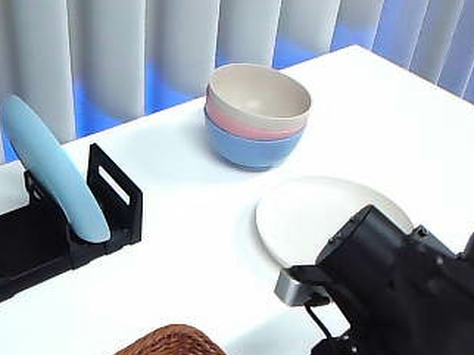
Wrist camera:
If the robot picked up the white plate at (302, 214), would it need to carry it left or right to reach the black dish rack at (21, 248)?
Left.
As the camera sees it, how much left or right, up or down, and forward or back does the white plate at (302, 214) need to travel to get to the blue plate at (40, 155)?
Left 316 mm; up 88 mm; back 197 mm.
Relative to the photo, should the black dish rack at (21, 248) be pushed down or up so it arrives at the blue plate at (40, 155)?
Up.
